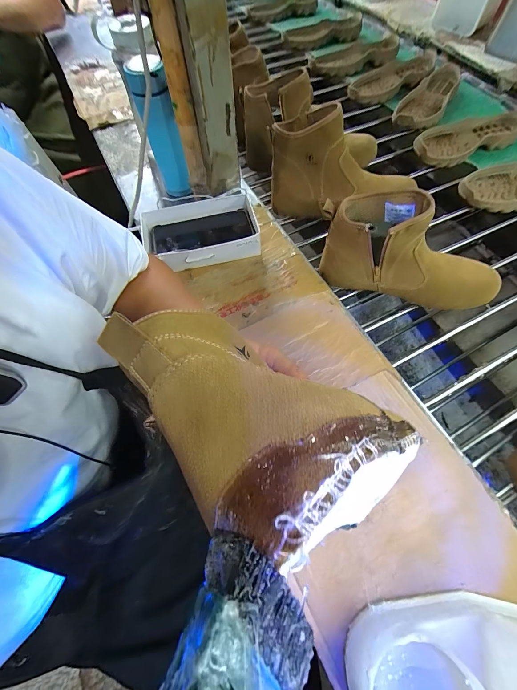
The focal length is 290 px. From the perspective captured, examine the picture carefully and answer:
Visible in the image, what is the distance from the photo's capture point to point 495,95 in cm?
80.0

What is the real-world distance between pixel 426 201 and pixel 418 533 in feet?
1.279

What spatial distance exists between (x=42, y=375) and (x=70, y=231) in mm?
111

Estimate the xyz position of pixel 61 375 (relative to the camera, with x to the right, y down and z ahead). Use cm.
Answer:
(-15.0, 2.4, 21.8)

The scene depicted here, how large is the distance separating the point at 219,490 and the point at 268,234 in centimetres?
48.7

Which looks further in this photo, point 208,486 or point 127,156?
point 127,156

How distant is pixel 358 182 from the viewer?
0.545m

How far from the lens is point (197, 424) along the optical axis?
114 mm

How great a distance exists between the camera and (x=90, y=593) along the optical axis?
1.093ft

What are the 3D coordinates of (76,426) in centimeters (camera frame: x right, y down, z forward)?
(-15.4, 6.9, 24.2)

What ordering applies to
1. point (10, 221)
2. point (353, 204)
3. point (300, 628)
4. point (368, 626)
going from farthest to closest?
point (353, 204) > point (368, 626) > point (10, 221) > point (300, 628)

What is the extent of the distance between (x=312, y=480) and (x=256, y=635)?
0.042 m

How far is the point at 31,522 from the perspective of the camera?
22.1 cm

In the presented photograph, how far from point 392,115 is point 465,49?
17.05 inches

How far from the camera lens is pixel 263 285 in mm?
475

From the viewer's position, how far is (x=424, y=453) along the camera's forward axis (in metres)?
0.345

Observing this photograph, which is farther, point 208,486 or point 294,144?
point 294,144

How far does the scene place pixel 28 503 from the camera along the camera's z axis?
0.719 ft

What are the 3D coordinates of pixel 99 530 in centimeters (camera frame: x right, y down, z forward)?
(-14.5, 16.9, 26.2)

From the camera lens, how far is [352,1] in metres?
1.040

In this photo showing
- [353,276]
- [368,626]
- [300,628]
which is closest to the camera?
[300,628]

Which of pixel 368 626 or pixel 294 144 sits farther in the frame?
pixel 294 144

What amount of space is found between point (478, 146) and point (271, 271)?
0.618 meters
